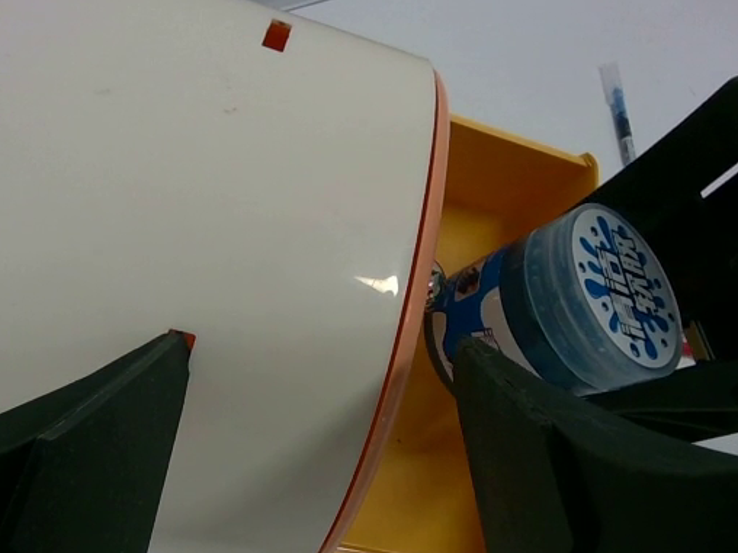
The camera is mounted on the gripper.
Query: what depth is point (687, 396) at
Use cm. Answer in JSON.
Result: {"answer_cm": 19.3}
Query: Identify whichever of point (475, 15) and point (292, 398) lies farther from the camera. Answer in JSON.
Result: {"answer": "point (475, 15)"}
Query: In this picture, how far from the camera is point (76, 105)? Use cm. Answer in JSON.
Result: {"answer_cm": 14.6}
Query: Quick one: depth of point (51, 55)? Use cm. Answer in JSON.
Result: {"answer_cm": 14.9}
Query: Tell me how far it is between point (292, 398) and point (475, 15). Use cm. Answer in JSON.
Result: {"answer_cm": 49.7}
Query: How far apart are point (76, 105) and point (51, 55) in real space, point to point? Use cm. Answer in JSON.
Result: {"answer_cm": 1.7}
